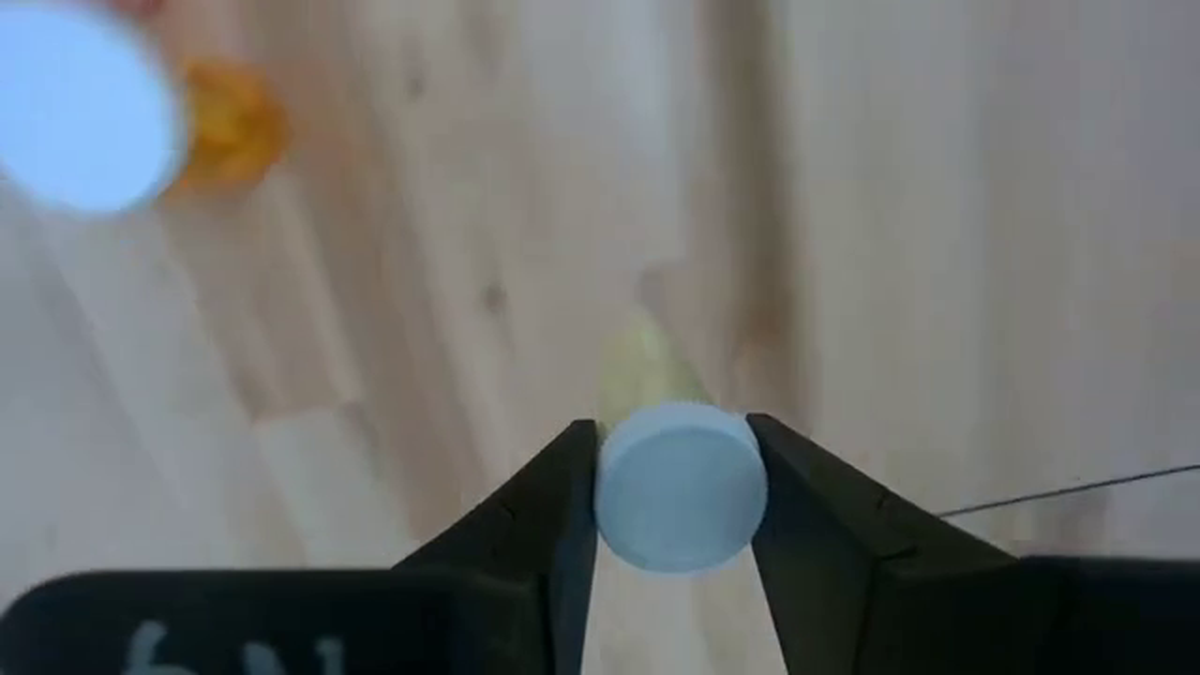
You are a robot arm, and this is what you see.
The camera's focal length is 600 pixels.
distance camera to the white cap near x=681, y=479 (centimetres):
8
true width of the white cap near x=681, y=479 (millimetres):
24
